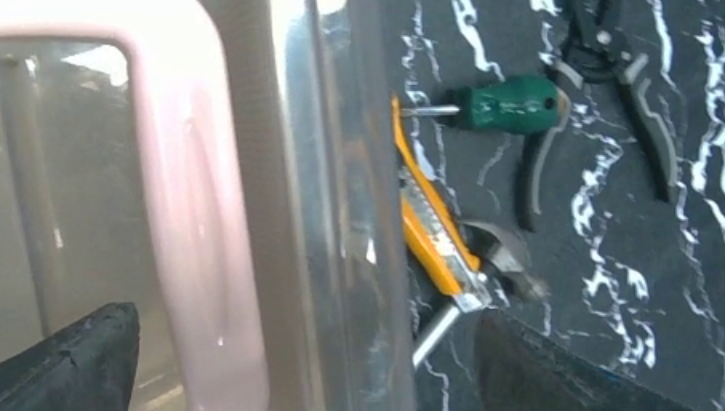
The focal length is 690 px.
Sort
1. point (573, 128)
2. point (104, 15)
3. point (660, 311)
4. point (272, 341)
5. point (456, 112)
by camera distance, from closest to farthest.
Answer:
1. point (104, 15)
2. point (272, 341)
3. point (456, 112)
4. point (573, 128)
5. point (660, 311)

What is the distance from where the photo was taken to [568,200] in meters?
0.462

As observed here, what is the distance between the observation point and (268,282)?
0.506 feet

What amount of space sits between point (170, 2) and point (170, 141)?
0.028 meters

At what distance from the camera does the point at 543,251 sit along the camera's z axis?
18.02 inches

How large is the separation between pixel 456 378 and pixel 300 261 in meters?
0.306

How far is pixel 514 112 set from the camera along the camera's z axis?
401 millimetres

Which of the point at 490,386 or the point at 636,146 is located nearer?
the point at 490,386

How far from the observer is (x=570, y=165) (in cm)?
45.9

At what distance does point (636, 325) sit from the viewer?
50.1 centimetres

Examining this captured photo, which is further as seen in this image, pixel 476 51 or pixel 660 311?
pixel 660 311

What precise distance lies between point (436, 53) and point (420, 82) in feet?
0.063

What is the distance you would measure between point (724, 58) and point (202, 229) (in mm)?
475

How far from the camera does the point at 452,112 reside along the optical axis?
1.353ft

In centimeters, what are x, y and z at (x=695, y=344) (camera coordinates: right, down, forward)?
(24.9, 10.5, 53.0)

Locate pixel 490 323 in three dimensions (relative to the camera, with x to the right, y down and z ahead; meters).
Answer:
(0.025, 0.023, 0.138)

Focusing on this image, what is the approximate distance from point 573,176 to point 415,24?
14.9cm

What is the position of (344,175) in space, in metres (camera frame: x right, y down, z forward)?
(-0.004, -0.007, 0.162)

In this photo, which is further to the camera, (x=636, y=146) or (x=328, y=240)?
(x=636, y=146)

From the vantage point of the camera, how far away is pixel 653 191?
0.494 m

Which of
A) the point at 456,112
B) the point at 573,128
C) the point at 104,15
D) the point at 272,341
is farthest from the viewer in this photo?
the point at 573,128

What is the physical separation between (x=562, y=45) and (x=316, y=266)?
13.19 inches

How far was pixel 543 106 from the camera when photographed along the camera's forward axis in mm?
404
